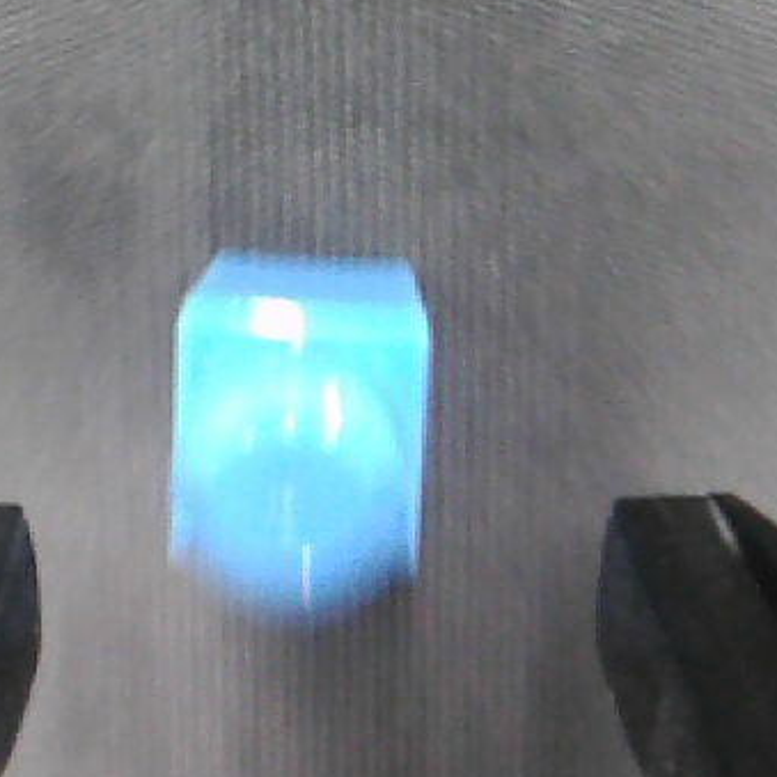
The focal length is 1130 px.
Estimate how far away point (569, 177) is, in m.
0.16
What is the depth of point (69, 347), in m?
0.17
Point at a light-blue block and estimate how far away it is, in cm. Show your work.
Pixel: (303, 351)
Opposite edges: (175, 430), (422, 441)
Size in the image = sqrt((422 - 175)^2 + (441 - 430)^2) = 247 px
Actual size ≈ 3.1 cm
Distance = focal length * actual size / size in the image = 1130 * 3.1 / 247 = 14.2 cm
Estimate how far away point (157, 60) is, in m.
0.16
